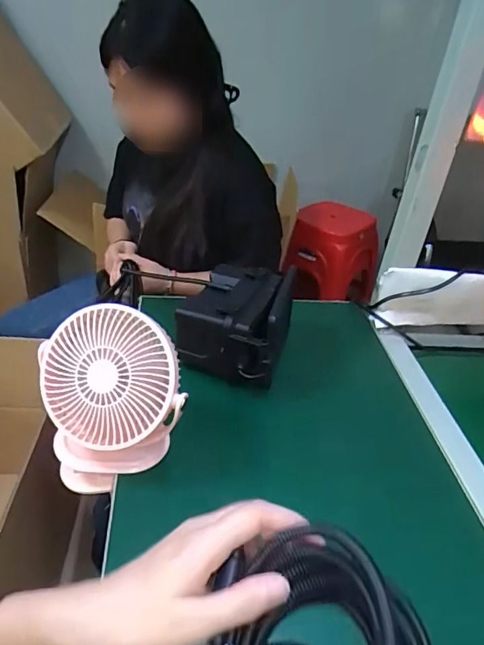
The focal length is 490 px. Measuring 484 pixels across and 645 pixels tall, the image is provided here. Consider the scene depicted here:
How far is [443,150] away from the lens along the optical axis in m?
0.668

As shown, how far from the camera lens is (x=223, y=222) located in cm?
91.4

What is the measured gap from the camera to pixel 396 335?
0.824 metres

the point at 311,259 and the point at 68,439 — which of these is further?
the point at 311,259

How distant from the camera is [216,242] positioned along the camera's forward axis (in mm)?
928

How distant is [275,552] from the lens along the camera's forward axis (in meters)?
0.291

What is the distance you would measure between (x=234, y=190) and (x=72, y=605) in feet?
2.383

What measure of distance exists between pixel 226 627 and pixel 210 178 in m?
0.750

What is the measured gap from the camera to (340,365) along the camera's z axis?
2.433 ft

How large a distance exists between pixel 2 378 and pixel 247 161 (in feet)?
2.583

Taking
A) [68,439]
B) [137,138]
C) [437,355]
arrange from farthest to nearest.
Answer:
[137,138]
[437,355]
[68,439]

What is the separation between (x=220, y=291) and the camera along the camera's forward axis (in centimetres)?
71.5

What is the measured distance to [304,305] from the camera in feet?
2.839

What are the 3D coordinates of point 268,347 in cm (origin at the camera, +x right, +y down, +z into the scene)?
(3.4, 3.1, 61.8)

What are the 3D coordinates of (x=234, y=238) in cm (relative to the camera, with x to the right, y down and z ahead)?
(-1.5, -16.0, 92.1)

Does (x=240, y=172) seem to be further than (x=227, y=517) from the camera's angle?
Yes

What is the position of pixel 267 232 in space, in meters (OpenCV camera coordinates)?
(0.050, -0.174, 0.938)

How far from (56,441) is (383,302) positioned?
0.547 meters

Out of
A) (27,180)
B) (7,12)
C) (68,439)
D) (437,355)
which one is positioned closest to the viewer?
(68,439)

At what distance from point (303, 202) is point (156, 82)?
123.1 centimetres

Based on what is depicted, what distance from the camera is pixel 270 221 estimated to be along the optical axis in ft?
3.116

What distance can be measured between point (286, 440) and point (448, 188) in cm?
142.5

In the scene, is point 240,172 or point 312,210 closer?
point 240,172
